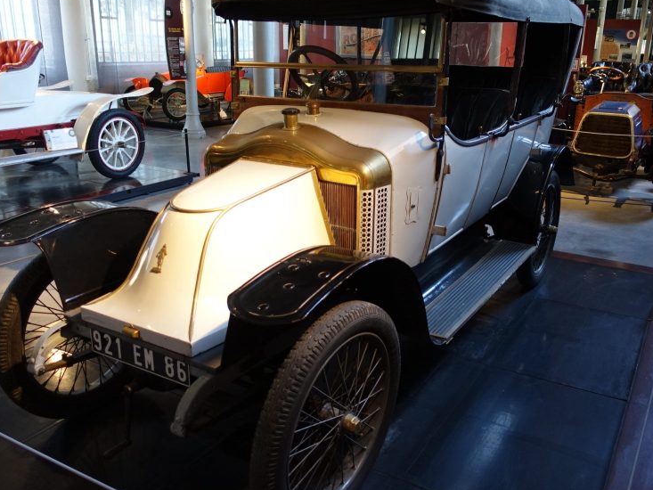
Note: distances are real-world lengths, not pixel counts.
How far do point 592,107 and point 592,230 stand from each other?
333 cm

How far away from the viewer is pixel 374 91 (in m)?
3.08

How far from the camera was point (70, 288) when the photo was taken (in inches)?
91.6

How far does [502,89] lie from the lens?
4.21 metres

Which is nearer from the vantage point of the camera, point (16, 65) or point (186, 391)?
point (186, 391)

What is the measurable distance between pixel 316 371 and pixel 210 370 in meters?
0.34

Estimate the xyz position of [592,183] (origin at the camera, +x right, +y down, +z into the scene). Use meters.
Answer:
(3.22, -0.75, 7.12)

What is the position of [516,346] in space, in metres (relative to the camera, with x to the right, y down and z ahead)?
(1.04, 0.55, 3.23)

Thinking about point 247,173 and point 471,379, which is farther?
point 471,379

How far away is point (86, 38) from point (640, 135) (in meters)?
10.8

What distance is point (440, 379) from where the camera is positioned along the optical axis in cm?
287

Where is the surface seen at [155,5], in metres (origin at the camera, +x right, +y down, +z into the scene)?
(-4.10, -5.74, 14.35)

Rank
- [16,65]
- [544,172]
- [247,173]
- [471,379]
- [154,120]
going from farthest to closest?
[154,120] > [16,65] > [544,172] > [471,379] > [247,173]

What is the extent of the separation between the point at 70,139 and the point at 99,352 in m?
5.17

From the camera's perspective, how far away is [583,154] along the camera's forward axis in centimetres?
704

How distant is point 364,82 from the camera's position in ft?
10.2

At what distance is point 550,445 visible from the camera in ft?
7.88

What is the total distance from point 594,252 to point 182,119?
9083mm

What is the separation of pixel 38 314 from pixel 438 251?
2.42 meters

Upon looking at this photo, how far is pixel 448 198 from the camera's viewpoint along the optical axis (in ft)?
9.72

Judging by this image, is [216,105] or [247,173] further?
[216,105]

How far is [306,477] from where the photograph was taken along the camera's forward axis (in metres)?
1.97

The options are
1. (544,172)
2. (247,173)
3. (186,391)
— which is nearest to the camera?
(186,391)
